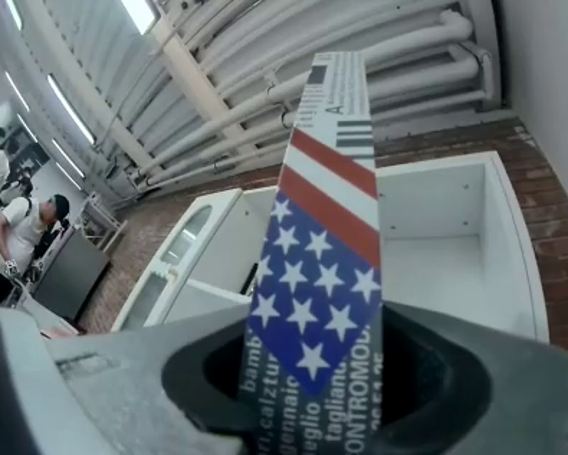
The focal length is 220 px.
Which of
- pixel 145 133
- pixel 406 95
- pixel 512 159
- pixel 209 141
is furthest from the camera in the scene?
pixel 145 133

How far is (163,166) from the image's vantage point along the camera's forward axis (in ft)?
8.607

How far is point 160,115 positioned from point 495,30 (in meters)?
3.099

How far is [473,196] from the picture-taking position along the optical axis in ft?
1.105

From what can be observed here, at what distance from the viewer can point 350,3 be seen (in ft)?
2.513

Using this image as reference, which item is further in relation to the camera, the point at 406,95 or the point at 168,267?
the point at 406,95

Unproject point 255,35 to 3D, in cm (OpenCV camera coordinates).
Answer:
(-25.5, -125.6, 113.1)

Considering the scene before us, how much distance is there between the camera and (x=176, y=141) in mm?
2581

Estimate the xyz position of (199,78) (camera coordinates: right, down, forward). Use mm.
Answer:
(-757, -1184, 1532)

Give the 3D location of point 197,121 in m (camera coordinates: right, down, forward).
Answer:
(-0.950, -1.072, 2.110)

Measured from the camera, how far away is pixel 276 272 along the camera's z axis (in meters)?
0.081

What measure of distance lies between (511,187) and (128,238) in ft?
11.099

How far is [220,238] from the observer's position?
2.265 feet

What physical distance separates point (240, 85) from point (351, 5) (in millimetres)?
1027

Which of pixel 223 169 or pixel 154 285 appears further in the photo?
pixel 223 169

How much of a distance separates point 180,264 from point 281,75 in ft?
4.510

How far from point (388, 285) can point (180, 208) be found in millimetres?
2113

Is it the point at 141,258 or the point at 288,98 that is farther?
the point at 141,258

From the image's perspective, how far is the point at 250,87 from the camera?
1.512 metres

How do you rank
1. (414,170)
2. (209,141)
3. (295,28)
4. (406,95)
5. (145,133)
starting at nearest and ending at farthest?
(414,170) → (406,95) → (295,28) → (209,141) → (145,133)

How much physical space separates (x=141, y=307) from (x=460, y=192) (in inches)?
36.72

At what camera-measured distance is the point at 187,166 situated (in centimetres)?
203.9

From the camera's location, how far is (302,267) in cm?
8.0
